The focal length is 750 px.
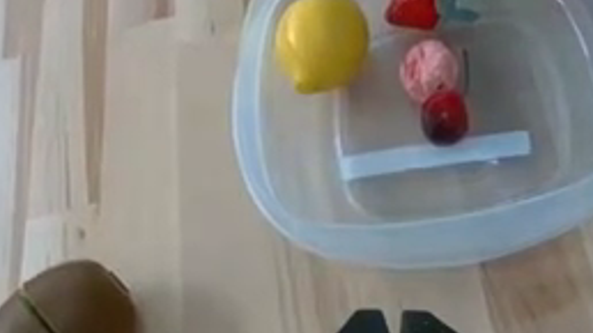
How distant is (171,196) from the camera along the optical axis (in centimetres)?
36.5

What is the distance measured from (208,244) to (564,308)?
0.523 ft

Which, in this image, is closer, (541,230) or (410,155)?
(541,230)

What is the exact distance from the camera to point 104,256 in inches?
14.21

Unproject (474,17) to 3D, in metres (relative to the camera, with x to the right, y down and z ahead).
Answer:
(0.087, -0.072, 0.363)

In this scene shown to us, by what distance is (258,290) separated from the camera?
0.328 m

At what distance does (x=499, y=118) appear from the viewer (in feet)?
1.093

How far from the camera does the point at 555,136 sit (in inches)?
12.63

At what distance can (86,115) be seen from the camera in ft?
1.333

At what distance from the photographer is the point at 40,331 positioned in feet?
0.981

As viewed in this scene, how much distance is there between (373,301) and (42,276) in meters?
0.139

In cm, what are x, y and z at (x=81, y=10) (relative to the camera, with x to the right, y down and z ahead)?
(-12.4, -9.0, 44.7)

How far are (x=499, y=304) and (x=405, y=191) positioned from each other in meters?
0.066

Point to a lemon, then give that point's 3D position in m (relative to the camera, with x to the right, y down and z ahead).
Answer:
(320, 42), at (0.012, -0.056, 0.347)

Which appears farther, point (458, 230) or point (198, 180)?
point (198, 180)

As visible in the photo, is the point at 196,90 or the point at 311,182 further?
the point at 196,90

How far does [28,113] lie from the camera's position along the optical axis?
16.53 inches

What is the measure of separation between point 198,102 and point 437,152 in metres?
0.129
